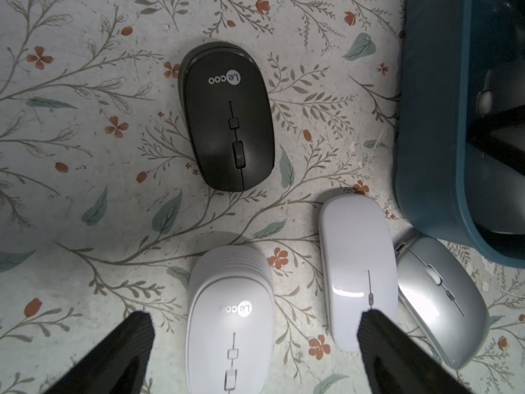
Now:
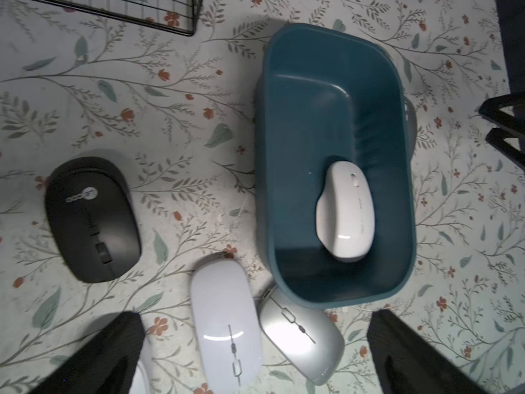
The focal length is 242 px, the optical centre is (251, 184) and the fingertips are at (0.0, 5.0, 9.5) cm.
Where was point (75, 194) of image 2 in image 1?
[218, 75]
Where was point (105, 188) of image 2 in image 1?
[249, 76]
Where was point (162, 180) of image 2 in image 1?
[294, 90]
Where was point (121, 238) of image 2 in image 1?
[259, 141]
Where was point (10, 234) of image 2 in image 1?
[136, 122]
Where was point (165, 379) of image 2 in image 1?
[280, 320]
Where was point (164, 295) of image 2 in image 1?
[286, 225]
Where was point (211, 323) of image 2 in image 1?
[346, 263]
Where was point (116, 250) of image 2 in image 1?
[252, 155]
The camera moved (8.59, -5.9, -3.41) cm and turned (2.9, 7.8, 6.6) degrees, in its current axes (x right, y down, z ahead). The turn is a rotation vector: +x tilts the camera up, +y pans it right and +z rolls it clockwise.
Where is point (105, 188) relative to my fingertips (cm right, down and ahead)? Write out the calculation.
Same point in image 1: (249, 76)
Lens distortion: small
Without the rotation = (249, 76) rotated by (-2.9, -7.8, -6.6) degrees = (205, 92)
Shift in x = 205 - 105 = 100 px
Pixels from centre = 205 - 251 = -46 px
Depth = (focal length × move right - pixels from centre × move ahead) / shift = (242 × 8.59 - (-46) × (-3.41)) / 100 = (2078.78 - 156.86) / 100 = 1921.92 / 100 = 19.2 cm
Right of the camera = (x - centre x) × depth / focal length = (105 - 251) × 19.2 / 242 = -11.6 cm
Down from the camera = (y - centre y) × depth / focal length = (188 - 184) × 19.2 / 242 = 0.3 cm
Offset = (right, down, depth) - fingertips = (-11.6, 0.3, 19.2) - (0.0, 5.0, 9.5) = (-11.6, -4.7, 9.7) cm
Between the fingers? no
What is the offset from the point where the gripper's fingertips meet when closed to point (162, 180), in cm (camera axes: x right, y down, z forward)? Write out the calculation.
Same point in image 1: (294, 90)
Lens distortion: small
Without the rotation = (294, 90) rotated by (-2.9, -7.8, -6.6) degrees = (250, 103)
Shift in x = 250 - 162 = 88 px
Pixels from centre = 250 - 251 = -1 px
Depth = (focal length × move right - pixels from centre × move ahead) / shift = (242 × 8.59 - (-1) × (-3.41)) / 88 = (2078.78 - 3.41) / 88 = 2075.37 / 88 = 23.6 cm
Right of the camera = (x - centre x) × depth / focal length = (162 - 251) × 23.6 / 242 = -8.7 cm
Down from the camera = (y - centre y) × depth / focal length = (180 - 184) × 23.6 / 242 = -0.4 cm
Offset = (right, down, depth) - fingertips = (-8.7, -0.4, 23.6) - (0.0, 5.0, 9.5) = (-8.7, -5.4, 14.1) cm
Between the fingers? no
